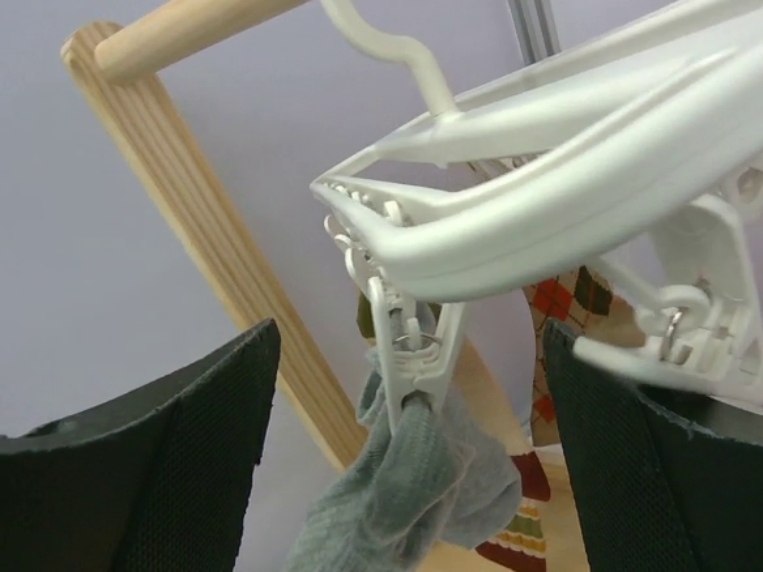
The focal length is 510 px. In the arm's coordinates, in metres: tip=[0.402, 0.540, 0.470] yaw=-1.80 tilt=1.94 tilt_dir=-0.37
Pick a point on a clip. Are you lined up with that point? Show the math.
Clip: at (416, 344)
Going straight down, the gripper lands at: (408, 331)
Error right in the image ≈ 0.002 m
Error up in the image ≈ -0.007 m
Image right, in the arm's axes = (cos(yaw), sin(yaw)) = (cos(-1.80), sin(-1.80)) = (-0.227, -0.974)
Image up, in the arm's axes = (-sin(yaw), cos(yaw)) = (0.974, -0.227)
Move = error right × image right + error up × image up = 0.002 × (-0.227, -0.974) + (-0.007) × (0.974, -0.227) = (-0.007, 0.000) m
New position = tip + move = (0.402, 0.540) + (-0.007, 0.000) = (0.395, 0.540) m
Distance to move = √((-0.007)² + 0.000²) = 0.007 m
Lined up (within 0.02 m)? 0.007 < 0.02, so yes
